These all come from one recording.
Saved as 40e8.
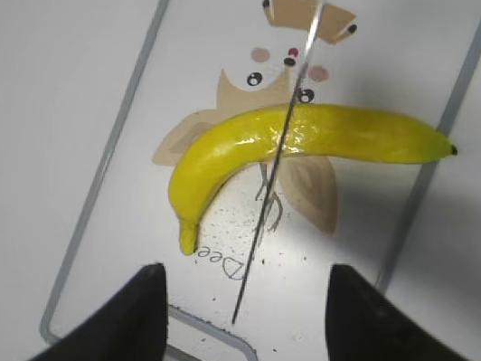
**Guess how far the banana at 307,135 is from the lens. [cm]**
27.1 centimetres or so.

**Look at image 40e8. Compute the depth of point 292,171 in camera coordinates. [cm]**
Looks like 30.3 centimetres.

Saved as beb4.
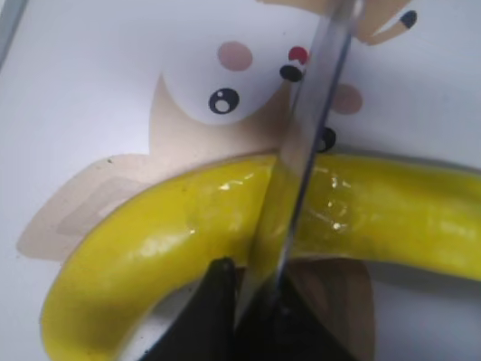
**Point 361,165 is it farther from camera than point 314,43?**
Nope

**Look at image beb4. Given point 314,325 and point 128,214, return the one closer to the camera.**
Closer: point 314,325

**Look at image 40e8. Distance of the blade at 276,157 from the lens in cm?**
Around 28.2 centimetres.

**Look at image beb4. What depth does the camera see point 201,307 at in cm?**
Looks like 9.3 centimetres.

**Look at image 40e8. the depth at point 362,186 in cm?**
I'd say 29.4 centimetres.

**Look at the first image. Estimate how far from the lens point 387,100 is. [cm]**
Point 387,100 sits about 29.3 centimetres away.

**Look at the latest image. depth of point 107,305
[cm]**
Maybe 13.1 centimetres.

